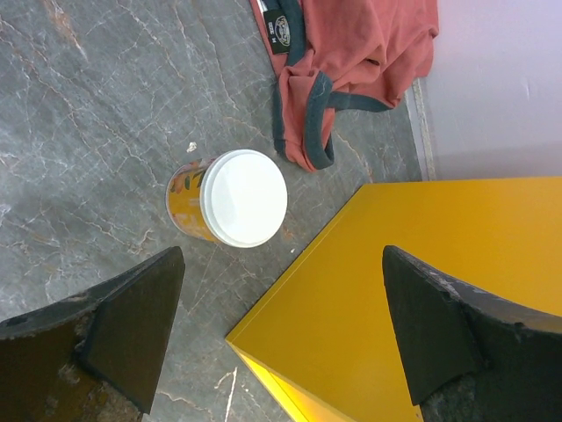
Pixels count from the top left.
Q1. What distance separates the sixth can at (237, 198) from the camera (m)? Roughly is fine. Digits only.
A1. 0.22

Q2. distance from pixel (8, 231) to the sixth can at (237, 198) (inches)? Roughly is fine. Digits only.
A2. 6

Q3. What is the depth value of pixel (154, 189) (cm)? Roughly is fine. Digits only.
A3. 26

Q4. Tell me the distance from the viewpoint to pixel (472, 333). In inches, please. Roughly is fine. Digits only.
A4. 3

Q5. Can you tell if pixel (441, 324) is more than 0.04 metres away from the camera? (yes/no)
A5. Yes.

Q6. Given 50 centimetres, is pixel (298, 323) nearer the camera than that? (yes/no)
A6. Yes.

